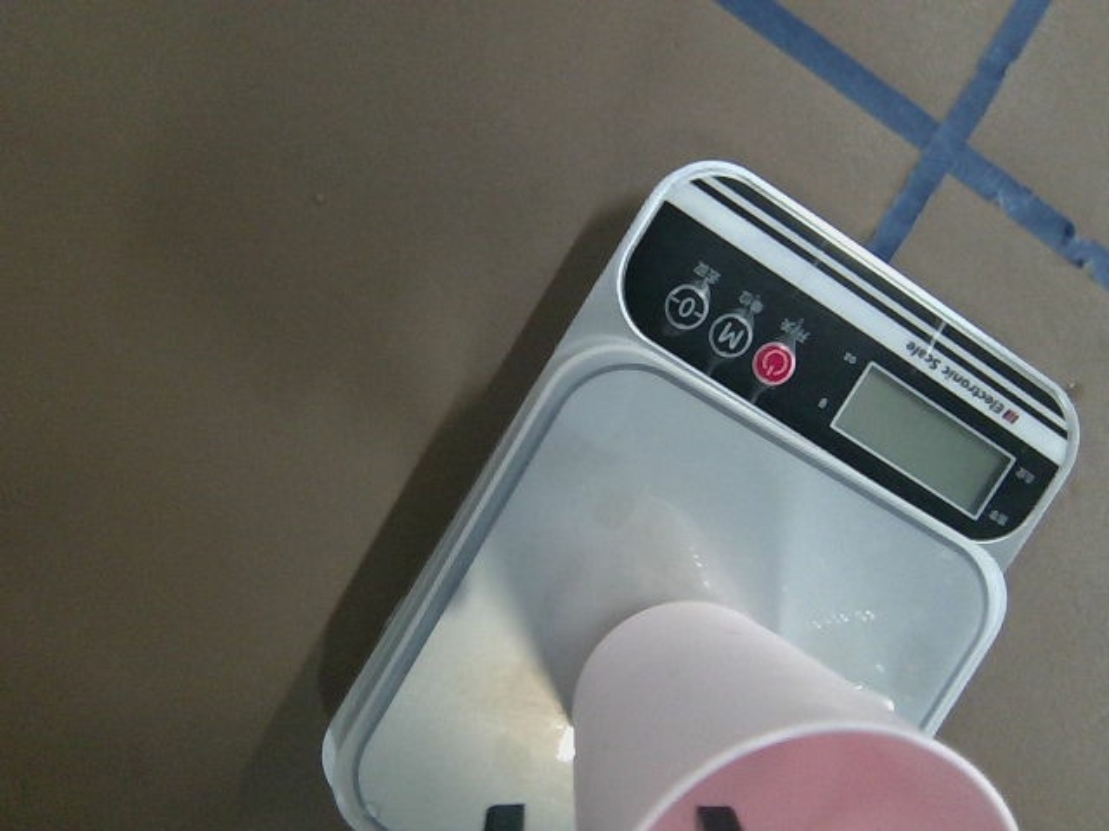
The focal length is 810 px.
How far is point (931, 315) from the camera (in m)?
0.223
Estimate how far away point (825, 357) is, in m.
0.220
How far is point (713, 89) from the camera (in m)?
0.227
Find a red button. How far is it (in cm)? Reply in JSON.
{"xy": [775, 362], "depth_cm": 21.9}
